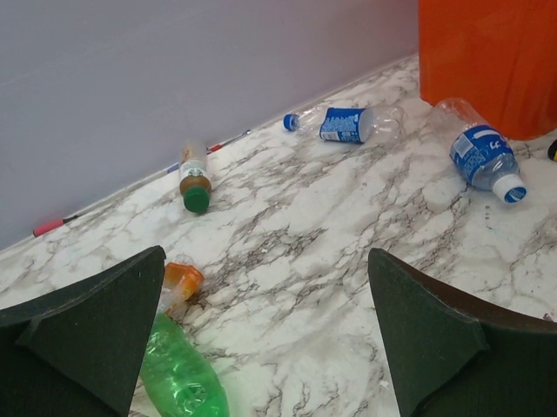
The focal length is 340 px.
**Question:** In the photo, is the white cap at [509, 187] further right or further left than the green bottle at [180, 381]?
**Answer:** right

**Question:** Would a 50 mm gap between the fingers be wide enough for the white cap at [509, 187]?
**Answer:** yes

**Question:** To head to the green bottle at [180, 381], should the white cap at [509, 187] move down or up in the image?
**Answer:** down

